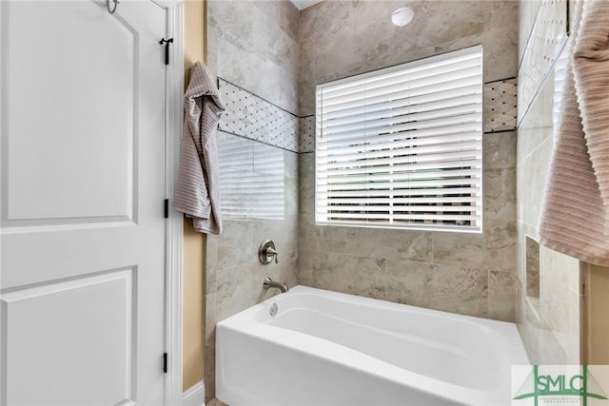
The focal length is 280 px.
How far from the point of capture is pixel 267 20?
80.1 inches

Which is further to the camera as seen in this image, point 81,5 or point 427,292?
point 427,292

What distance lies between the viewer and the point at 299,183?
2379 mm

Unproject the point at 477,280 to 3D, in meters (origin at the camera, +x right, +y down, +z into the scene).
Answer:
(1.06, 0.47, 1.74)

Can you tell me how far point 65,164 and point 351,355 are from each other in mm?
1407

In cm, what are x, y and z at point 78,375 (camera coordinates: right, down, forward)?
(-88, 67, 111)

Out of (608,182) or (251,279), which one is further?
(251,279)

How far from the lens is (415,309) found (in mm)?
1871

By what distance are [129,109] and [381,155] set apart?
1549 mm

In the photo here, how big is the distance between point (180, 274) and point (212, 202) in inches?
15.9

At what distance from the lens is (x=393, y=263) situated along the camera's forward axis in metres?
1.99

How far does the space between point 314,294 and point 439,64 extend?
5.98 feet

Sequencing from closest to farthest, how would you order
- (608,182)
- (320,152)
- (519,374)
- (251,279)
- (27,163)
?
1. (608,182)
2. (27,163)
3. (519,374)
4. (251,279)
5. (320,152)

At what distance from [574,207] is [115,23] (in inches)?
67.0

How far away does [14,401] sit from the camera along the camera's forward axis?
963 mm

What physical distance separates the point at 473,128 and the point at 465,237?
2.20 feet

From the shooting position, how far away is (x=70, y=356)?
3.58 ft

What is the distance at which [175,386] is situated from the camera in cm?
142

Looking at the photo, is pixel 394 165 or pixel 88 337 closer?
pixel 88 337

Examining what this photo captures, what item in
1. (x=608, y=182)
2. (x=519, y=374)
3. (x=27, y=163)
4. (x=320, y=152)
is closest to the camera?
(x=608, y=182)

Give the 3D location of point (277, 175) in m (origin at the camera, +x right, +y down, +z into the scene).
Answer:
(-0.20, -0.21, 2.13)

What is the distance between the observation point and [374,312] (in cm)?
193

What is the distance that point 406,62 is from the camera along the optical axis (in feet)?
6.43
